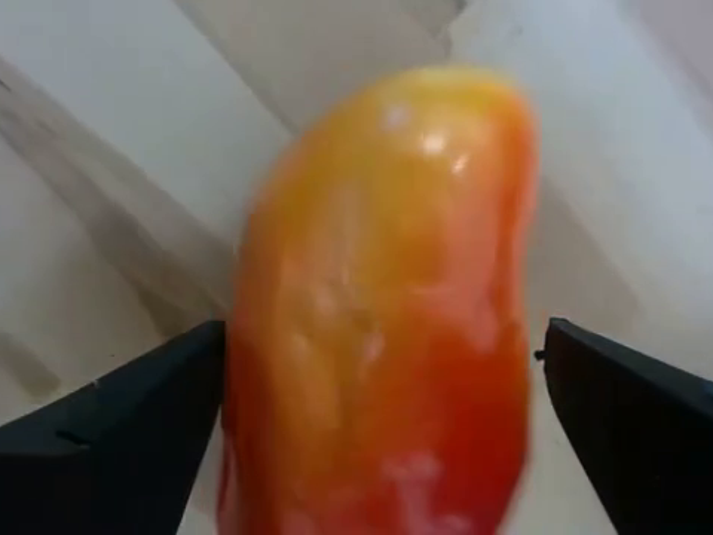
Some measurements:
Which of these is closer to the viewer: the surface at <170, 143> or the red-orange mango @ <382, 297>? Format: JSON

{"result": "red-orange mango @ <382, 297>"}

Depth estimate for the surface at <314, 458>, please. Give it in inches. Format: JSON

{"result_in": 3.4}

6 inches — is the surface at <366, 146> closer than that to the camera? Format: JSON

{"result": true}

